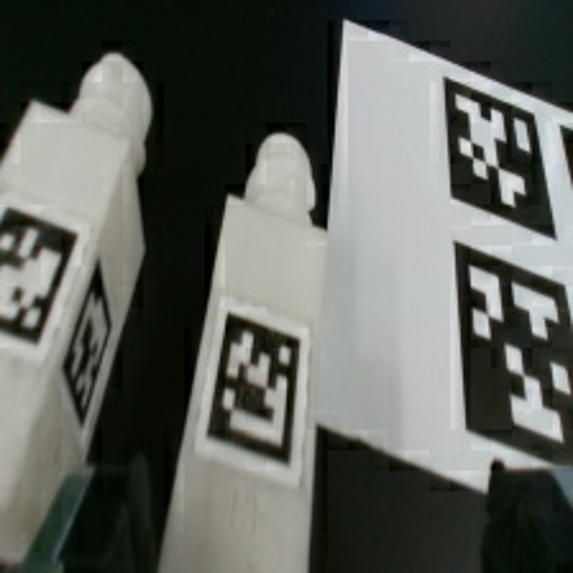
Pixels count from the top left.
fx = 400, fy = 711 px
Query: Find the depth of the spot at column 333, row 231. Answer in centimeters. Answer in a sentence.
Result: The depth of the spot at column 333, row 231 is 16.1 cm.
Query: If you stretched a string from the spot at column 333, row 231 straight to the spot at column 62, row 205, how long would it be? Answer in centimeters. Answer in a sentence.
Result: The distance of the spot at column 333, row 231 from the spot at column 62, row 205 is about 9.4 cm.
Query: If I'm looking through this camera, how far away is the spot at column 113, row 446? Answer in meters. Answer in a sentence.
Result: The z-distance from the camera to the spot at column 113, row 446 is 0.119 m.
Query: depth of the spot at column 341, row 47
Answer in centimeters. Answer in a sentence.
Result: The spot at column 341, row 47 sits 20.4 cm from the camera.
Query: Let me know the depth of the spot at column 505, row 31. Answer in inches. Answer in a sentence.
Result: The depth of the spot at column 505, row 31 is 9.1 in.
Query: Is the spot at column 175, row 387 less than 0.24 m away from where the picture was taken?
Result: yes
